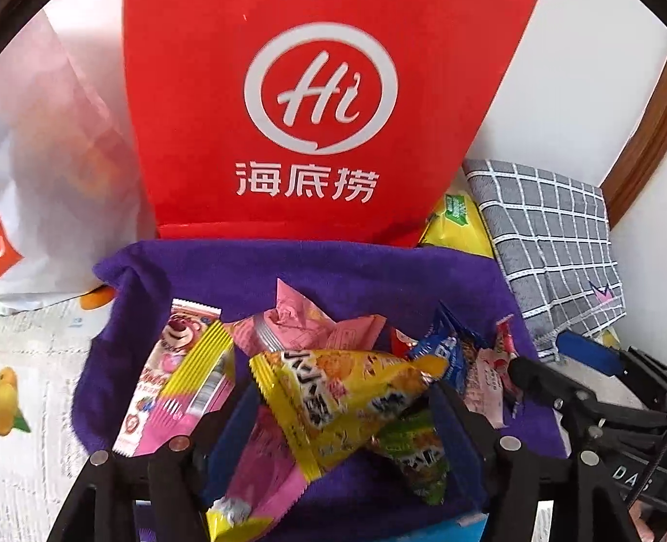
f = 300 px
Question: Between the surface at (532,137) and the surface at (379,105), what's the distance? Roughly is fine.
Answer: around 0.27 m

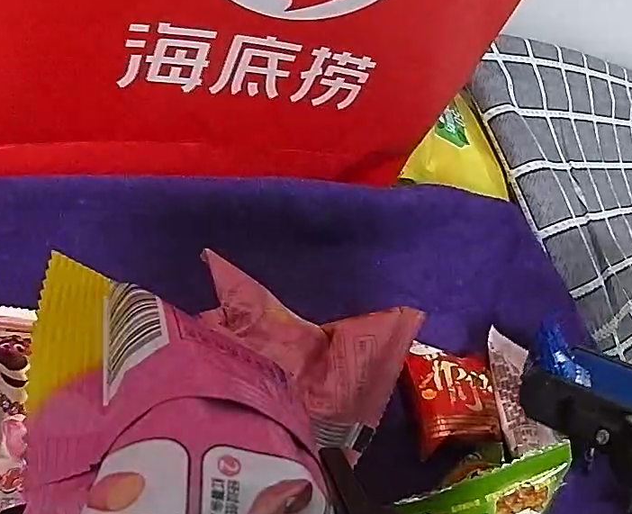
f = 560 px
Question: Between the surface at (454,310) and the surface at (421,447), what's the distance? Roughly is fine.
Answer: around 0.09 m

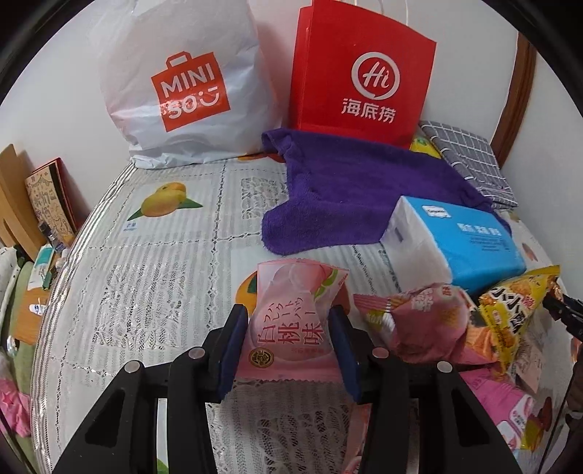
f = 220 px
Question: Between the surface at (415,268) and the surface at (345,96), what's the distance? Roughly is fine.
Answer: around 0.28 m

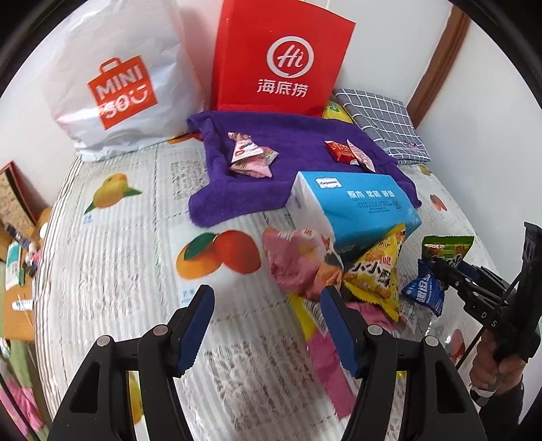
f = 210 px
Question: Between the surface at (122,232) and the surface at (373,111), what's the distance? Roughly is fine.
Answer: around 0.61 m

